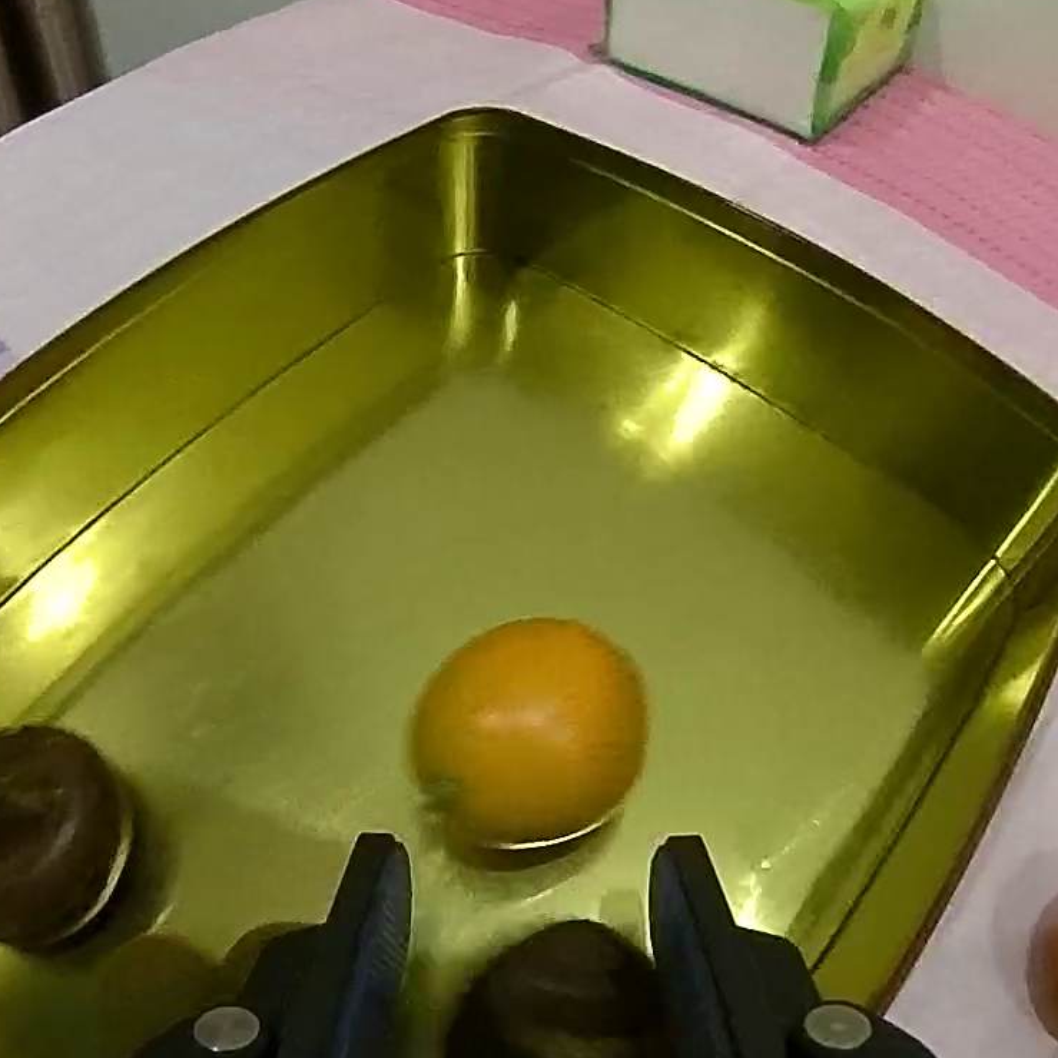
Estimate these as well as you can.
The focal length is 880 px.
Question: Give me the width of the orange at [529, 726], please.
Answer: It's about 4 centimetres across.

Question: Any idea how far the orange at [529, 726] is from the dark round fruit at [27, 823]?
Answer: They're about 8 centimetres apart.

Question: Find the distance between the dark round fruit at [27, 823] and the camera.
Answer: Around 12 centimetres.

